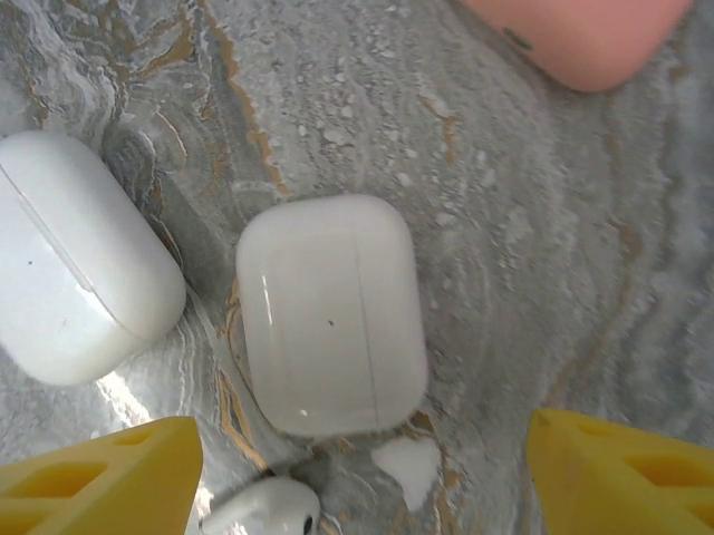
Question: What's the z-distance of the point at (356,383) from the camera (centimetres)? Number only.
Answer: 10.4

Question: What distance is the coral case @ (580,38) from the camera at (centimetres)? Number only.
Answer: 10.6

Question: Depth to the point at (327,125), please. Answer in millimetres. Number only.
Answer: 121

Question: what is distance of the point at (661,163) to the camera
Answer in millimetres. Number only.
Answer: 125

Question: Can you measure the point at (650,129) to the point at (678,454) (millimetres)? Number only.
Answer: 95

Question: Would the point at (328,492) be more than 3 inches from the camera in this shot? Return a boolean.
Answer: True

